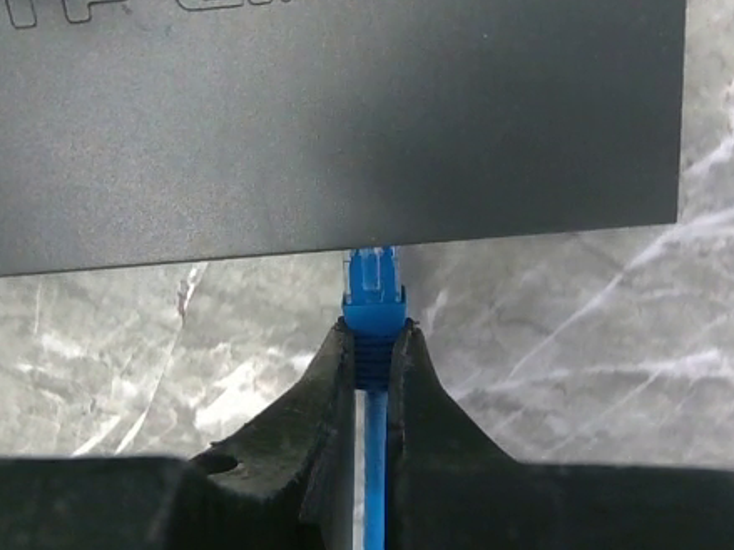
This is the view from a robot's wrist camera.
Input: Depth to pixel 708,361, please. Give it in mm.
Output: 153
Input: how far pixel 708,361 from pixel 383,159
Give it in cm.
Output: 9.5
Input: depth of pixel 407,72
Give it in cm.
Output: 11.7
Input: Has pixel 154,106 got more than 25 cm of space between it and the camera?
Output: no
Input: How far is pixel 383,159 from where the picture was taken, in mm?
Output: 121
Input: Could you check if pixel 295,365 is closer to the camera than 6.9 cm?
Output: no
